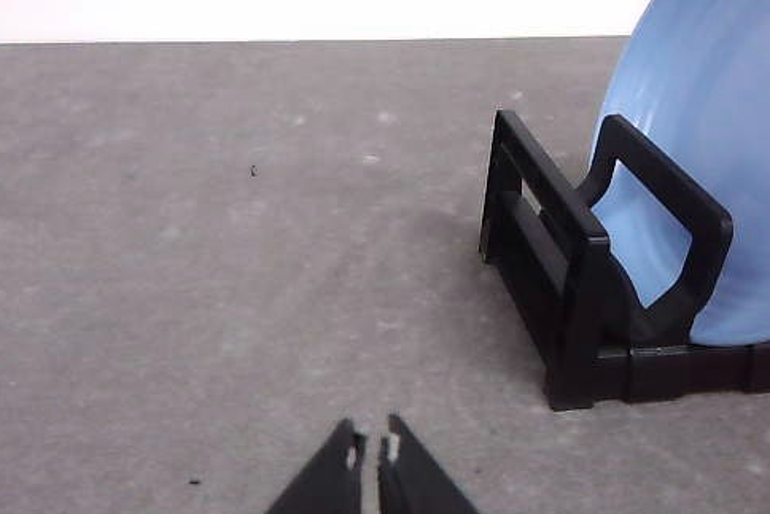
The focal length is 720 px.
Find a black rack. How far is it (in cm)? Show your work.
Pixel: (610, 347)
Edges: (658, 149), (679, 394)
Size in the image = √((679 - 658)² + (394 - 149)²) = 246 px
Physical size ≈ 10.1 cm
Depth = focal length · physical size / size in the image = 720 · 10.1 / 246 = 29.6 cm
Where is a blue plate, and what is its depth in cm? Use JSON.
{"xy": [737, 75], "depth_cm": 33.3}
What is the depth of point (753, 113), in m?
0.320
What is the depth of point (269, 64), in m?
0.636
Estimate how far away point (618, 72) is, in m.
0.378
